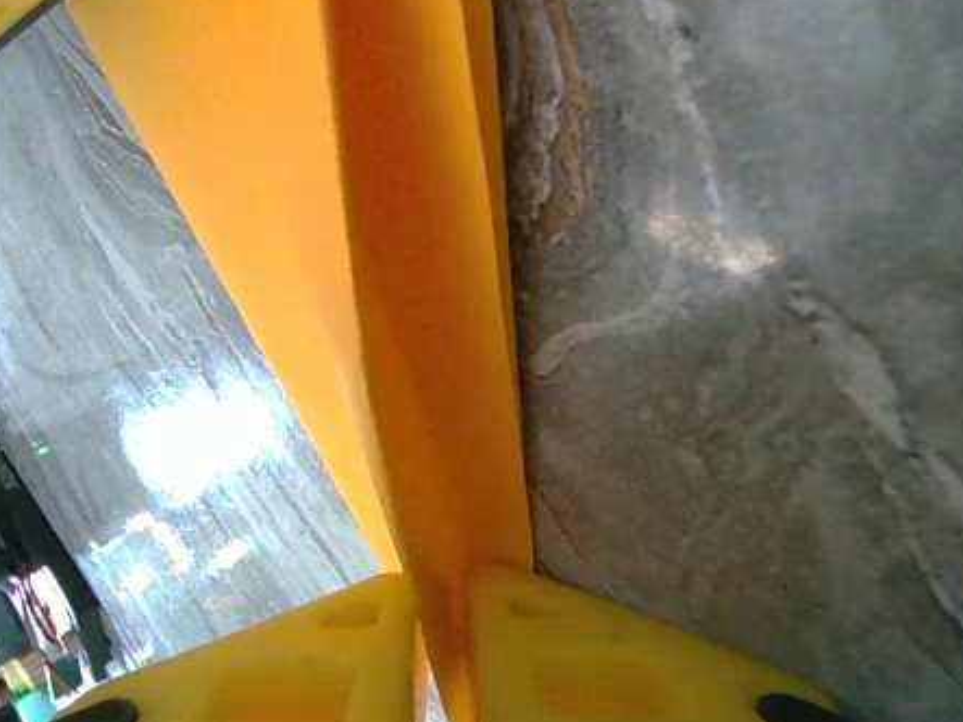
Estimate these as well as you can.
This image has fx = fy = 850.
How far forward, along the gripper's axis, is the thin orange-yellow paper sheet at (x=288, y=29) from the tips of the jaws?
8 millimetres
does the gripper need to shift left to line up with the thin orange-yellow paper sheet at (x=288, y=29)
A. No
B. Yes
B
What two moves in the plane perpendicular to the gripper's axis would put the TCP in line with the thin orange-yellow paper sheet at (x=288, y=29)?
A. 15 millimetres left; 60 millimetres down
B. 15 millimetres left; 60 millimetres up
B
